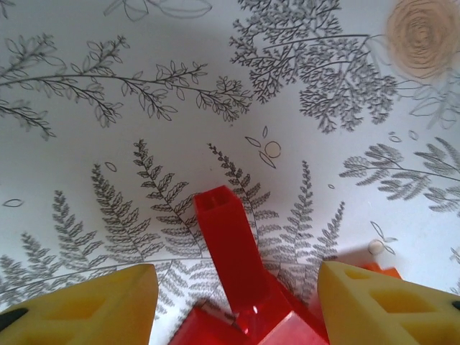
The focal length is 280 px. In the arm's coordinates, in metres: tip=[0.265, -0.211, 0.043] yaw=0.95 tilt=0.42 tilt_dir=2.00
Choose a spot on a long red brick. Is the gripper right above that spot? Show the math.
Long red brick: pixel (226, 245)
Going straight down, the gripper lands at: (237, 275)
Gap right in the picture ≈ -0.004 m
Gap up in the picture ≈ 0.011 m
Picture right, in the arm's axes = (cos(yaw), sin(yaw)) = (cos(0.95), sin(0.95)) = (0.582, 0.813)
Picture up, in the arm's axes = (-sin(yaw), cos(yaw)) = (-0.813, 0.582)
Move = gap right * picture right + gap up * picture up = -0.004 * (0.582, 0.813) + 0.011 * (-0.813, 0.582) = (-0.011, 0.003) m
New position = tip + move = (0.265, -0.211) + (-0.011, 0.003) = (0.254, -0.208) m
Length of the move = sqrt((-0.011)^2 + 0.003^2) = 0.011 m
Lined up (within 0.02 m)? 0.011 < 0.02, so yes
